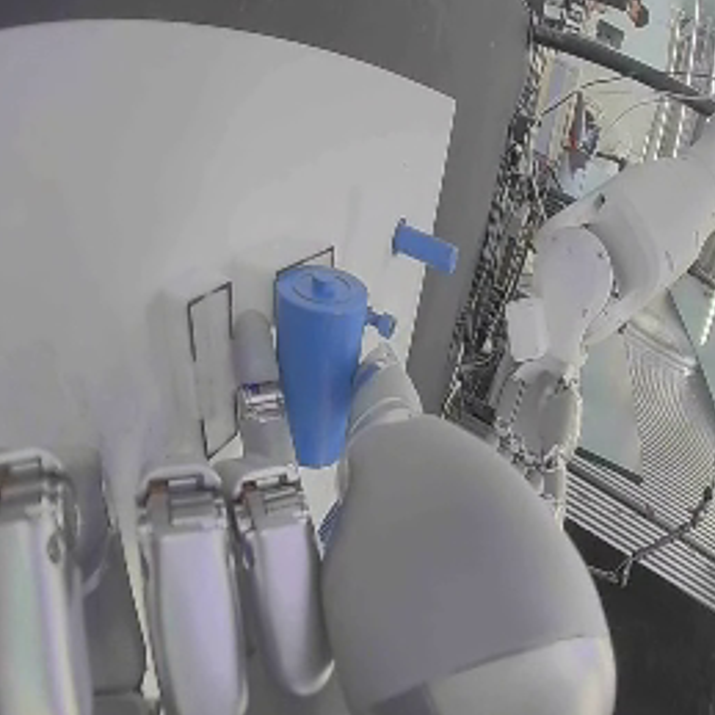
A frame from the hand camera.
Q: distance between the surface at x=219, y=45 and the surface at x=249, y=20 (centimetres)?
1.6 centimetres
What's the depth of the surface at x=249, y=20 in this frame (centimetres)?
Maybe 10.9 centimetres.
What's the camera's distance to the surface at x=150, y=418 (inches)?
Approximately 4.7 inches.
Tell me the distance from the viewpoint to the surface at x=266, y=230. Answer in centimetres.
Depth: 14.9 centimetres.
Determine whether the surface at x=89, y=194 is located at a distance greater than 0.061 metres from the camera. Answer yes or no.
yes
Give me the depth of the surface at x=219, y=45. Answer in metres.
0.102 metres from the camera.
